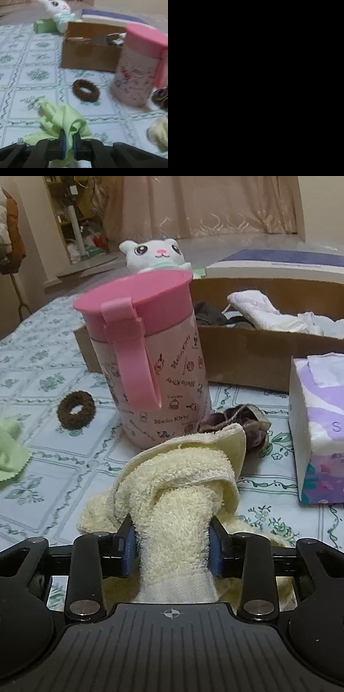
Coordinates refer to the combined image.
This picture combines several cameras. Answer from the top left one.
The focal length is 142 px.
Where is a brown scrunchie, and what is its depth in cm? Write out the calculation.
Location: (85, 90)
Edge pixels: (72, 85), (99, 96)
Span in the image = √((99 − 72)² + (96 − 85)²) = 29 px
True span ≈ 5.4 cm
Depth = focal length × true span / span in the image = 142 × 5.4 / 29 = 26.4 cm
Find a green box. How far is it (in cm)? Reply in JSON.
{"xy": [43, 24], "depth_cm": 50.0}
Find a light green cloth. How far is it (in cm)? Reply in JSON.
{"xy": [63, 118], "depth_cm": 15.5}
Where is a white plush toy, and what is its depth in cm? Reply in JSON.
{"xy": [58, 14], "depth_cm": 45.3}
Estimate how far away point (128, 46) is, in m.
0.204
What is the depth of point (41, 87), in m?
0.272
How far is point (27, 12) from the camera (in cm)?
85.5
